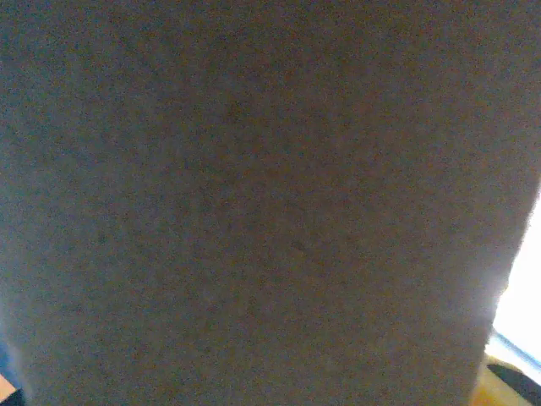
nearest pick (the spot at (494, 391), the spot at (514, 296)) = The spot at (494, 391)
the spot at (521, 272) z-depth = 22.2 centimeters
the spot at (528, 331) z-depth = 25.5 centimeters
the spot at (528, 331)–the spot at (494, 391) distance = 26.7 centimeters
